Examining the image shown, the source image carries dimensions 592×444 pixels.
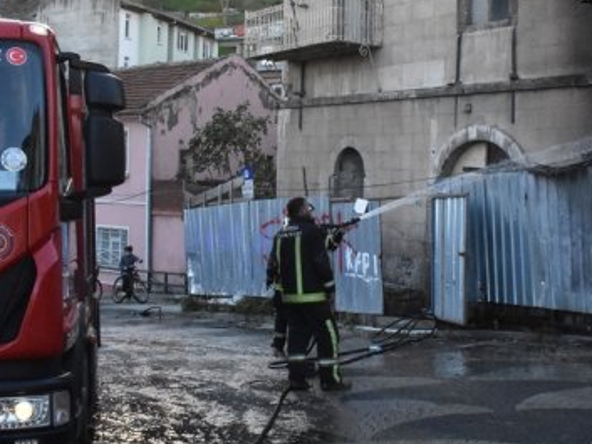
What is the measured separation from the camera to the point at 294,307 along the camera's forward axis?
30.8ft

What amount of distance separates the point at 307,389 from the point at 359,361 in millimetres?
2498

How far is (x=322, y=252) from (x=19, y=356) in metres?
4.62

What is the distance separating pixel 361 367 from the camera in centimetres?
1148

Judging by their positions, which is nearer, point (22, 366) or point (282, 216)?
point (22, 366)

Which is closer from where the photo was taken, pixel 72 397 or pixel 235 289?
pixel 72 397

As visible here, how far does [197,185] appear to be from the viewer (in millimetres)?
33375

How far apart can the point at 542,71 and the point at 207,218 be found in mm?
7907

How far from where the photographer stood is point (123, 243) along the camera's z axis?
111 ft

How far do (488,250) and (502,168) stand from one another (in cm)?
123

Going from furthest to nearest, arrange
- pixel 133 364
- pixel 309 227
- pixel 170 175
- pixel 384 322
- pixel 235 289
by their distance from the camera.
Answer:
pixel 170 175 → pixel 235 289 → pixel 384 322 → pixel 133 364 → pixel 309 227

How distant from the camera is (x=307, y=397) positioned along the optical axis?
933 cm

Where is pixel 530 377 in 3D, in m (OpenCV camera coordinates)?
(2.36, 1.57, 10.39)

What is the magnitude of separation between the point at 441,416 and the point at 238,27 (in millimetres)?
64371

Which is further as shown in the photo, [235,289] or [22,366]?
[235,289]

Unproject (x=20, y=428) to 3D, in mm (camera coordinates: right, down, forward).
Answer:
(-1282, 963, 4918)

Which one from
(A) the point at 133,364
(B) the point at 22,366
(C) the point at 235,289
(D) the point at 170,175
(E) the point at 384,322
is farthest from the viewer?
(D) the point at 170,175

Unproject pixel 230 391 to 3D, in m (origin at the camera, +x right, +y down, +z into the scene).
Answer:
(-0.61, 1.60, 9.86)

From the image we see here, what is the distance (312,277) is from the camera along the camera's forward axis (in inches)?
364

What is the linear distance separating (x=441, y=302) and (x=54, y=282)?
10.7m

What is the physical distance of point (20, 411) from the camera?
4921 millimetres

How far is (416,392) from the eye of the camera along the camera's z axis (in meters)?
9.60

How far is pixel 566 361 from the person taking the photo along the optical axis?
1149 cm
